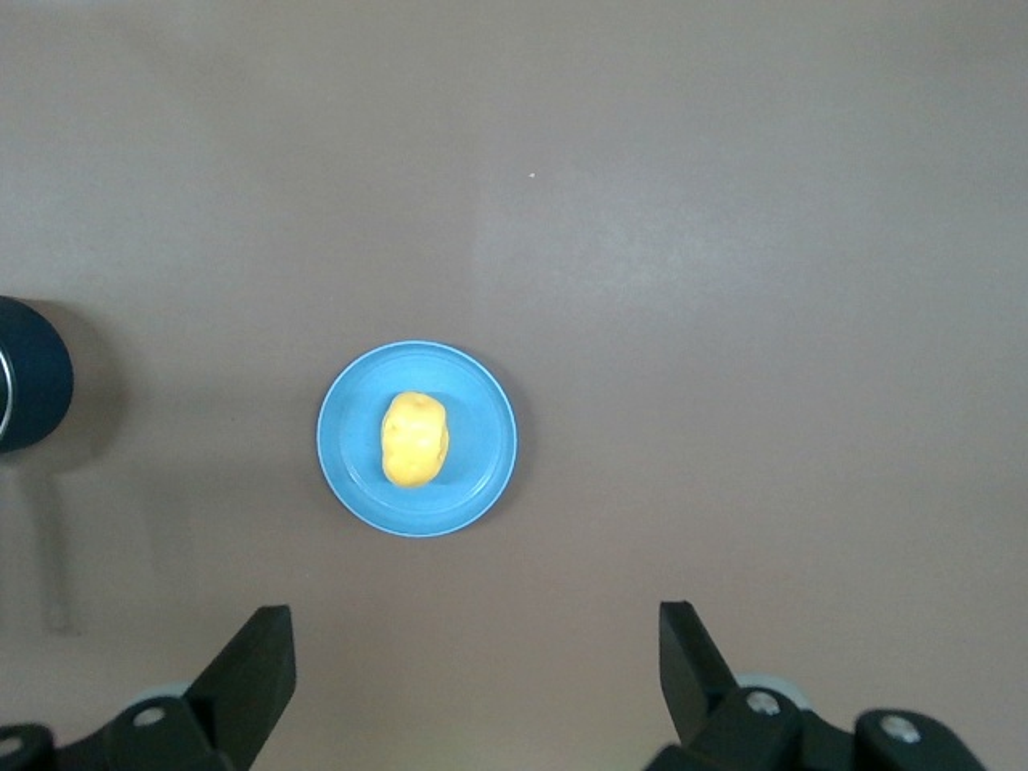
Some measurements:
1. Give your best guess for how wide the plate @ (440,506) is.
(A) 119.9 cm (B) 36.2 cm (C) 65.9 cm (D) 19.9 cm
(D) 19.9 cm
